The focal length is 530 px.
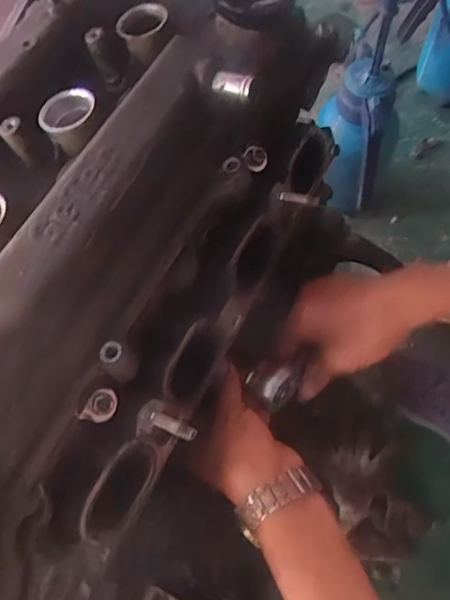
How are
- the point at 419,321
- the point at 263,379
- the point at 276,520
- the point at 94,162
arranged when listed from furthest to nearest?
the point at 263,379
the point at 419,321
the point at 276,520
the point at 94,162

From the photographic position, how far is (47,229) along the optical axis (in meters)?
0.282

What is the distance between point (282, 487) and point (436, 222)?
71.5 cm

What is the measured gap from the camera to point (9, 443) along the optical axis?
26.3 cm

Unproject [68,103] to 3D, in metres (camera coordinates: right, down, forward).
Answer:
(-0.097, -0.123, 0.341)

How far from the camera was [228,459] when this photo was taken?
1.194 feet

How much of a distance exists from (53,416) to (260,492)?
0.479ft

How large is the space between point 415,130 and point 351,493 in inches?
27.34

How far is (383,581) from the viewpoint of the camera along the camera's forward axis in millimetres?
698

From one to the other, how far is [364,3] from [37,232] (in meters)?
1.155

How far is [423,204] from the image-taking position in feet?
3.026

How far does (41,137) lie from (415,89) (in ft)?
3.090

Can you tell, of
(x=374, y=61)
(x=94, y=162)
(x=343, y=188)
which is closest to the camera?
(x=94, y=162)

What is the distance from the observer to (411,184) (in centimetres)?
92.7

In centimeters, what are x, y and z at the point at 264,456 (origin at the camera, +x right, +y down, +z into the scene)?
(2.8, 10.9, 36.9)

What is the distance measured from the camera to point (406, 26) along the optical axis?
0.948 m

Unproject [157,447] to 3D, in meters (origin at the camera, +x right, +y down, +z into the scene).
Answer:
(-0.042, 0.093, 0.338)

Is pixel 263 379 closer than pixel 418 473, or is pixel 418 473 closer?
pixel 263 379

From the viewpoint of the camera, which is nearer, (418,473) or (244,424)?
(244,424)

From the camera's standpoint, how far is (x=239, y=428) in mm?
378

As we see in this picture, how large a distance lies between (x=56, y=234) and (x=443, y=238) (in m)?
0.815

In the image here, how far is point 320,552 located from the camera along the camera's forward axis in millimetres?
325

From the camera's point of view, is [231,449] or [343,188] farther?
[343,188]
